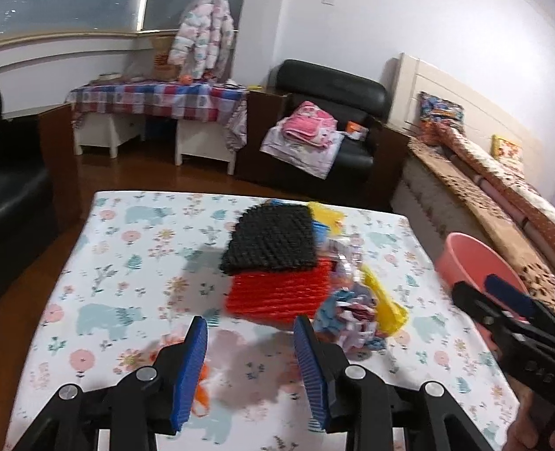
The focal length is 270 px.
Taking depth into account, the spot at pixel column 341, row 128 and the spot at pixel column 255, row 145 are 2.0ft apart.
In camera coordinates, the spot at pixel column 159, row 84 has a depth of 4.6ft.
The depth of the spot at pixel column 271, row 363 is 0.7ft.
The camera is separated from the spot at pixel column 73, row 291 by 0.7ft.
A straight line from the spot at pixel column 159, row 84 to the spot at pixel column 271, row 363 would be 5.6ft long.
Between the spot at pixel column 283, row 26 and the spot at pixel column 175, row 372, the nearer to the camera turns out to be the spot at pixel column 175, row 372.
From where the picture was taken, the spot at pixel column 255, row 145 is about 4.8ft away.
